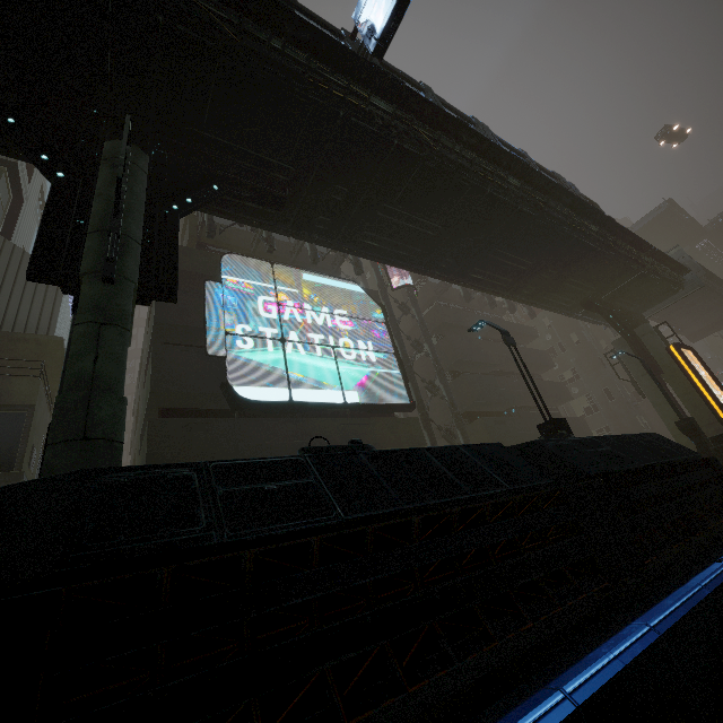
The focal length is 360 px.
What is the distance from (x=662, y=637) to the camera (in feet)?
10.9

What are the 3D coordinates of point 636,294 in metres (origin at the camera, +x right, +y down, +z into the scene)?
(16.81, -4.11, 22.09)

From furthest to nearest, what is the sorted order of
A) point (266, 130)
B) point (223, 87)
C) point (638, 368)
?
point (638, 368), point (266, 130), point (223, 87)

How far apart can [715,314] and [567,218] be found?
34.2 metres

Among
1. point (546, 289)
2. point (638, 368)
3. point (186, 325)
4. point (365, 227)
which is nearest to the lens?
point (365, 227)

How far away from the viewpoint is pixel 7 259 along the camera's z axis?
16672 mm

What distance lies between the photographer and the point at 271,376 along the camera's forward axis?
49.3ft

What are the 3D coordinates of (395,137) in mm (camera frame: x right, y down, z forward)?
(999, -6504, 10484)

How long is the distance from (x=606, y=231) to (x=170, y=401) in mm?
20485

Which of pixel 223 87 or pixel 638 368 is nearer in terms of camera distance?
pixel 223 87

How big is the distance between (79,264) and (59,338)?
491 inches

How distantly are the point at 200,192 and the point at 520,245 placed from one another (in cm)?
1285

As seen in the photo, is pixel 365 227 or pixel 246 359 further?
pixel 246 359

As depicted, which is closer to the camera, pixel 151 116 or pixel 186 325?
pixel 151 116

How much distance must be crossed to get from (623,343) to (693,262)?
38.0 ft

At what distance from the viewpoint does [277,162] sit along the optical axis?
10211mm

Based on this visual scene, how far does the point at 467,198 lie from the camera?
42.1 feet

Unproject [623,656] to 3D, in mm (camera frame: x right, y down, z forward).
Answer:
(2165, 2445, 2992)

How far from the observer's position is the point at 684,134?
4053 cm

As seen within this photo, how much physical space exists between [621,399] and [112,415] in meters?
37.2

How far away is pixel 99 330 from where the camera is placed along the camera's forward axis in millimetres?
5121

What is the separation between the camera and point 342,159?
1059 centimetres

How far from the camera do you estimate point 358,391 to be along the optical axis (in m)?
17.0
